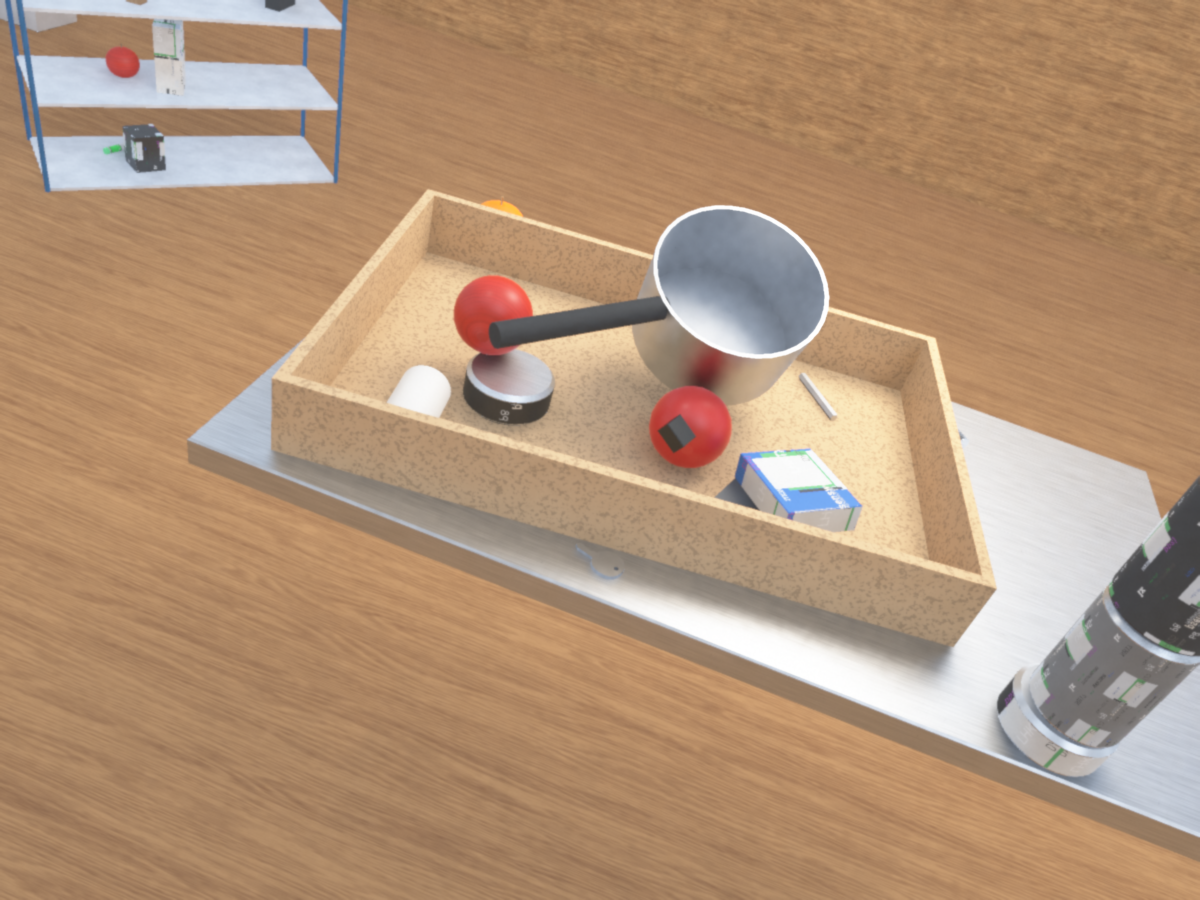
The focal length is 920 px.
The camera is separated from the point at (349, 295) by 844 mm.
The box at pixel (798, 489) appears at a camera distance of 794 mm.
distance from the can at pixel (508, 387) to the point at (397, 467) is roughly 143 mm
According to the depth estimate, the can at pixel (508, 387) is 855 mm from the camera.
